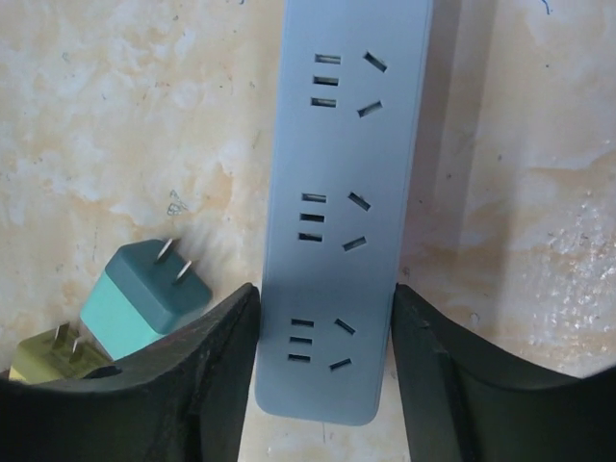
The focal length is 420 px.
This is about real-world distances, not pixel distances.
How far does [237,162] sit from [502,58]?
0.110 meters

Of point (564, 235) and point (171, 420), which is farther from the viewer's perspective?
point (564, 235)

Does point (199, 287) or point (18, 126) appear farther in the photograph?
point (18, 126)

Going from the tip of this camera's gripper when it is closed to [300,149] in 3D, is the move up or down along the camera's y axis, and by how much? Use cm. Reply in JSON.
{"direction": "up", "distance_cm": 4.6}

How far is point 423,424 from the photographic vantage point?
0.089m

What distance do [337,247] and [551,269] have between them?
0.246 ft

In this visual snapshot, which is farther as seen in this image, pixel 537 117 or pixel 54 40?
pixel 54 40

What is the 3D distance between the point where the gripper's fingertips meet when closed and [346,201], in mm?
38

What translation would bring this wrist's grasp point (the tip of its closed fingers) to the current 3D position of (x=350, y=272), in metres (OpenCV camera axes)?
(0.006, -0.008, -0.020)

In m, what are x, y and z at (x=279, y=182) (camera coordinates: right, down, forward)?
(-0.008, -0.015, 0.128)

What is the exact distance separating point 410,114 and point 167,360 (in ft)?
0.295

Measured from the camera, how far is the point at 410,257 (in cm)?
15.6

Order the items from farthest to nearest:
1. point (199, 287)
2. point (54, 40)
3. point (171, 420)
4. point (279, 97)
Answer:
1. point (54, 40)
2. point (199, 287)
3. point (279, 97)
4. point (171, 420)

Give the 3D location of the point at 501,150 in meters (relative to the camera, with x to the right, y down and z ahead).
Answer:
(0.067, -0.028, 0.138)

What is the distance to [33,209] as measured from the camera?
23.6 cm

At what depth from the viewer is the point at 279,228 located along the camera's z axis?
5.14 inches

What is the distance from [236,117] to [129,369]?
12.5cm

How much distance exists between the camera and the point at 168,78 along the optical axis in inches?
7.48

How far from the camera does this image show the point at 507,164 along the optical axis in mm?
138

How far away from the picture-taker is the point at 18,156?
0.236m

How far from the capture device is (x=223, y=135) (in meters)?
0.182

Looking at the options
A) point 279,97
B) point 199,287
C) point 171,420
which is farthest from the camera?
point 199,287

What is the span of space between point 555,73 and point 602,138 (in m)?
0.026

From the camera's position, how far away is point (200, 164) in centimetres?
18.9

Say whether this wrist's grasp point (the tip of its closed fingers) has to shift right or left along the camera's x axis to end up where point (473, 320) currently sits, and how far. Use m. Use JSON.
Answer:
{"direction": "right", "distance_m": 0.054}

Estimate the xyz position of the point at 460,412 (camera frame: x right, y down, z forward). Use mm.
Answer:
(24, 29, 64)

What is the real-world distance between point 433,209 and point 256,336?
0.077 m
